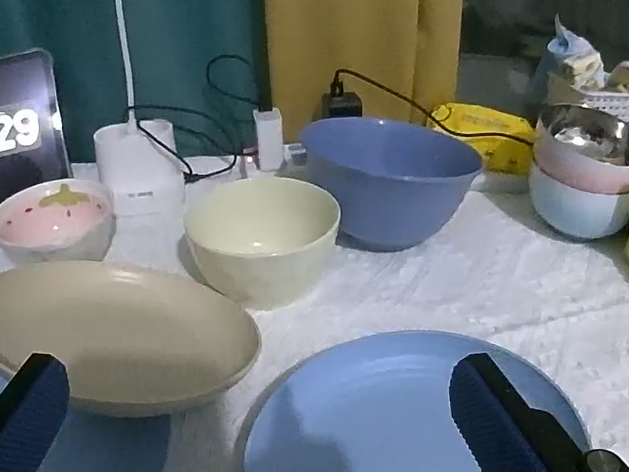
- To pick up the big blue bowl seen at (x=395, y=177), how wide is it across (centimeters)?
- Roughly 12.6 centimeters
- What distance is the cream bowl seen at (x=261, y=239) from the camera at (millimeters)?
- Roughly 431 millimeters
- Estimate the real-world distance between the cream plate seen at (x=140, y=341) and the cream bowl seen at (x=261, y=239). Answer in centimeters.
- Roughly 14.3 centimeters
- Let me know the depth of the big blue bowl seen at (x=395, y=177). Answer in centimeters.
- Roughly 34.8 centimeters
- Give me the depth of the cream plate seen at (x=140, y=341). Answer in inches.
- Roughly 13.4 inches
